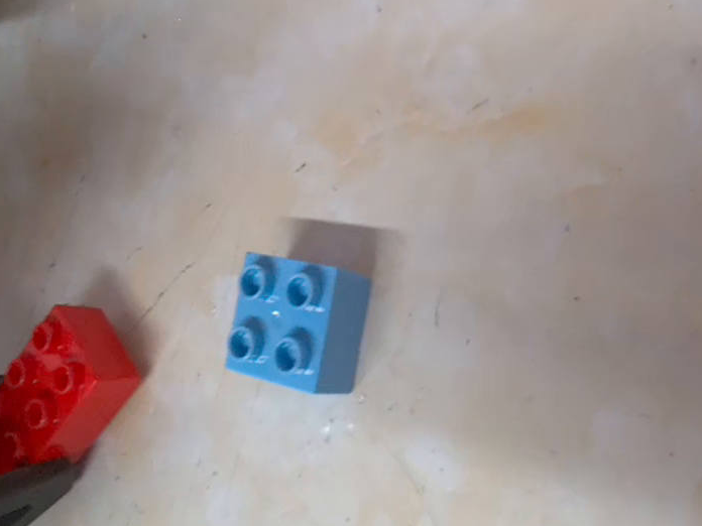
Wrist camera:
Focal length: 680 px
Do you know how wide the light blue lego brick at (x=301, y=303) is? about 3.7cm
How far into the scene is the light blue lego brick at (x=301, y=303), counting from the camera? about 18.4cm
